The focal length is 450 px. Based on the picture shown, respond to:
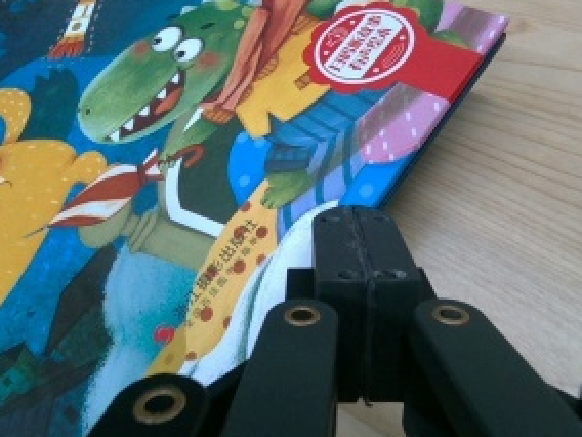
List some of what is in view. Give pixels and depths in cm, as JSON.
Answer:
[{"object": "round red sticker", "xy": [376, 46], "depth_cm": 12.9}]

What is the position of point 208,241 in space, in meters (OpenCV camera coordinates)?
(-0.020, 0.005, 0.107)

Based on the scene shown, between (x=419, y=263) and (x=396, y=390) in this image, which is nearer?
(x=396, y=390)

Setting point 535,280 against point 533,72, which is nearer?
point 535,280

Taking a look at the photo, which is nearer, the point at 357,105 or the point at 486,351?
the point at 486,351

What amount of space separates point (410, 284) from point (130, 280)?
0.069 m

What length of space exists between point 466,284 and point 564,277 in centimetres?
2.5

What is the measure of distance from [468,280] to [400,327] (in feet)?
0.186

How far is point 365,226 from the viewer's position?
0.295ft

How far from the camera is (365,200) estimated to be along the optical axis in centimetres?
10.0

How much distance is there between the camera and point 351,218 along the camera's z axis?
0.094 meters

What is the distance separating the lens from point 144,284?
10.6 cm

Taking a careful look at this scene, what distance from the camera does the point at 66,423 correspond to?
3.78 inches

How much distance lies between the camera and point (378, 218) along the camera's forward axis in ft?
0.306

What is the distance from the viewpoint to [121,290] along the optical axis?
108mm

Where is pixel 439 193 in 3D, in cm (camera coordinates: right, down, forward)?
(4.7, -0.8, 13.7)

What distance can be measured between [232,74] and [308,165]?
5.1 centimetres

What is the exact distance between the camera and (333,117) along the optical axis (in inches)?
4.64
